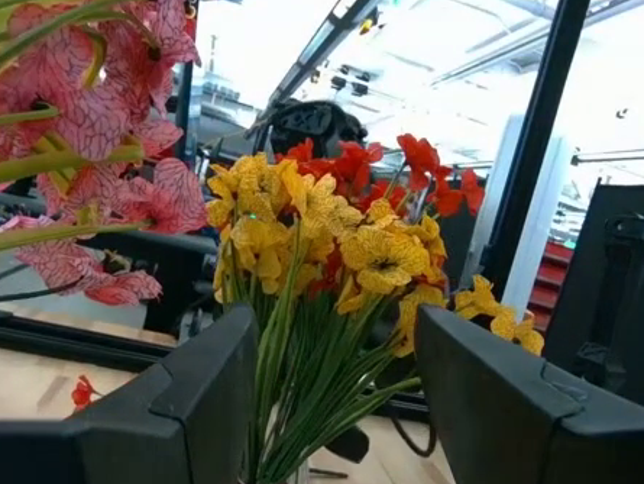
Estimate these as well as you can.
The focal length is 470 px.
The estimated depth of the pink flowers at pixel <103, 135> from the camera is 108 mm.
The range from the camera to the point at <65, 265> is 126 mm.
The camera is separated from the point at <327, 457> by 554 mm.
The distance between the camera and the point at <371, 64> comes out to 4449 mm.
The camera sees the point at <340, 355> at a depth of 249 mm.
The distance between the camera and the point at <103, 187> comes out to 123 mm.
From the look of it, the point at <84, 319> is 721 mm from the camera.
